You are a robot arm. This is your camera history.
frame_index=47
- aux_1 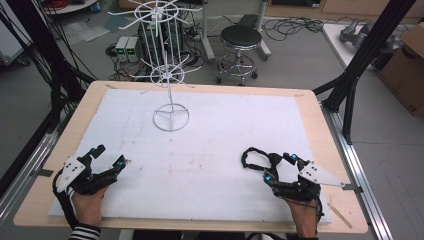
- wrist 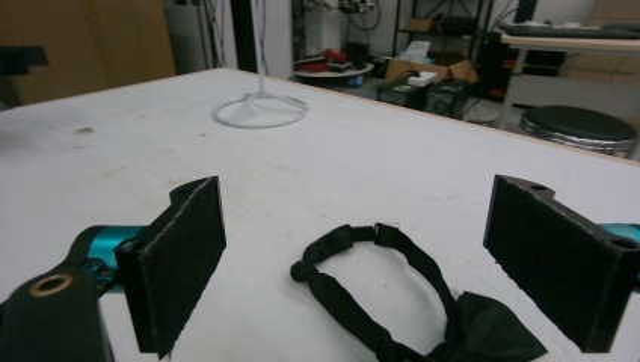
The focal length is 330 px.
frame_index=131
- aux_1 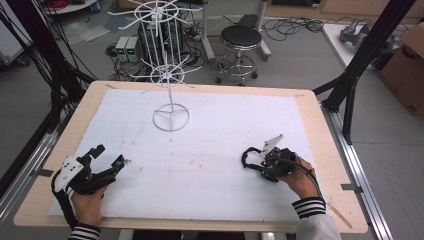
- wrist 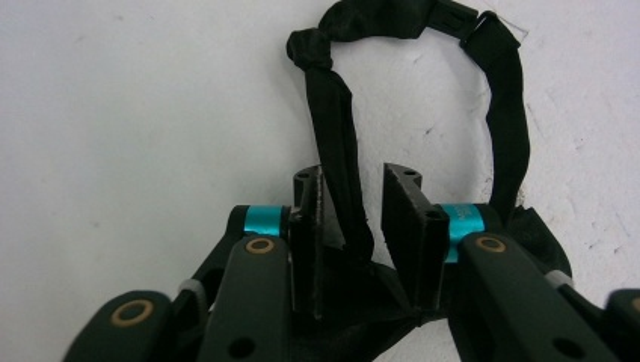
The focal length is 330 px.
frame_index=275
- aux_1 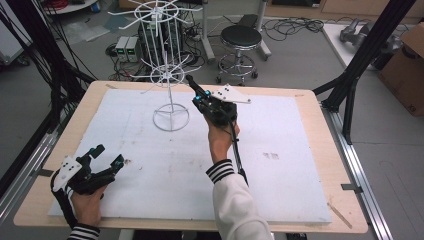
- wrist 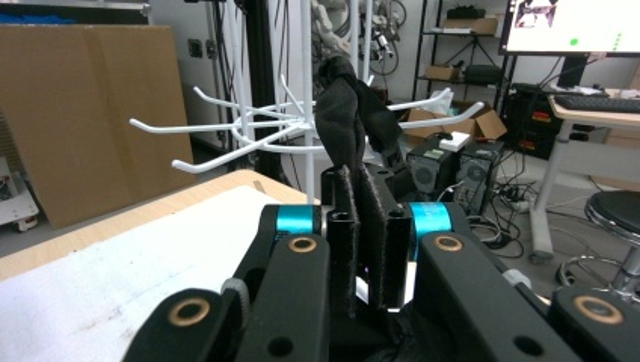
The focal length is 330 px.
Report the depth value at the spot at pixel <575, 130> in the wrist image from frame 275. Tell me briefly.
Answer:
About 2158 mm.
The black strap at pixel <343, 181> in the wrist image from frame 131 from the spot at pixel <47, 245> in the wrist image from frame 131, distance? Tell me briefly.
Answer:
Roughly 99 mm in a straight line.
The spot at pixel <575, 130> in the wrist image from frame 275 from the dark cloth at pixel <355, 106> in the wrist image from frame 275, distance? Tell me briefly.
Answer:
Estimated: 2660 mm.
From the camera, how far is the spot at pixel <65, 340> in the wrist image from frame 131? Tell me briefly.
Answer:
About 105 mm from the camera.
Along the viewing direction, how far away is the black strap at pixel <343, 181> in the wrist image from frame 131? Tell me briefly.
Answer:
Looks like 104 mm.
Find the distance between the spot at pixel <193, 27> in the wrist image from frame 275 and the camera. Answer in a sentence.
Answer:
I'd say 2069 mm.
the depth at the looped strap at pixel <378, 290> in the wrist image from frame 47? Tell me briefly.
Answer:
Approximately 204 mm.
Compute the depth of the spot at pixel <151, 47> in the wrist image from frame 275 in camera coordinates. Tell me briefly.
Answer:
Somewhere near 1702 mm.
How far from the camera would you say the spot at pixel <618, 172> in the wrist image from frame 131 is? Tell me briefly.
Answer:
131 mm or so.
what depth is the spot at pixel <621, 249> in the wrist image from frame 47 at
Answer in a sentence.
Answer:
That's 60 mm.
